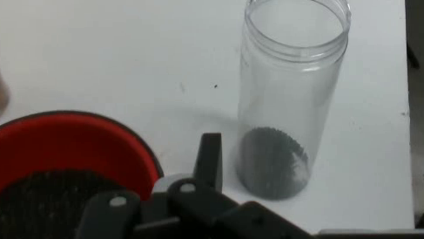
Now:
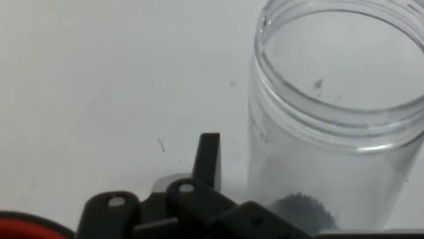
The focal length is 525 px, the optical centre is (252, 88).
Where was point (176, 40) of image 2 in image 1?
[196, 14]
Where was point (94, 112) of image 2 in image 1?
[134, 62]
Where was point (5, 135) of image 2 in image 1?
[71, 72]
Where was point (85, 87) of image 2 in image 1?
[128, 43]
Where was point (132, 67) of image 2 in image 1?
[163, 32]
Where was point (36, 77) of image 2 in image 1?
[92, 33]
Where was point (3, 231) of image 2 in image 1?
[79, 124]
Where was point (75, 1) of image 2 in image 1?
out of view
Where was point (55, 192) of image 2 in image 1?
[105, 112]
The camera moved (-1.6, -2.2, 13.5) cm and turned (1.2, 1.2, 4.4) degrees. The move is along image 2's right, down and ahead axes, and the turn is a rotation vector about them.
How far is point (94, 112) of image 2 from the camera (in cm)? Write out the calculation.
Match in image 1: (134, 62)
Lens distortion: small
Without the rotation = (134, 62) rotated by (-1.2, -1.2, -4.4) degrees = (121, 82)
Disparity in y = 82 - 112 = -30 px
Pixels from centre = 82 - 88 = -6 px
Depth = (focal length · move down - pixels from centre · move ahead) / disparity = (525 · (-2.2) - (-6) · 13.5) / (-30) = (-1155 - (-81)) / (-30) = -1074 / (-30) = 35.8 cm
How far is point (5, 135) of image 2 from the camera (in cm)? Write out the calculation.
Match in image 1: (71, 72)
Lens distortion: small
Without the rotation = (71, 72) rotated by (-1.2, -1.2, -4.4) degrees = (58, 97)
Disparity in x = 58 - 5 = 53 px
Pixels from centre = 58 - 252 = -194 px
Depth = (focal length · move right - pixels from centre · move ahead) / disparity = (525 · (-1.6) - (-194) · 13.5) / 53 = (-840 - (-2619)) / 53 = 1779 / 53 = 33.6 cm
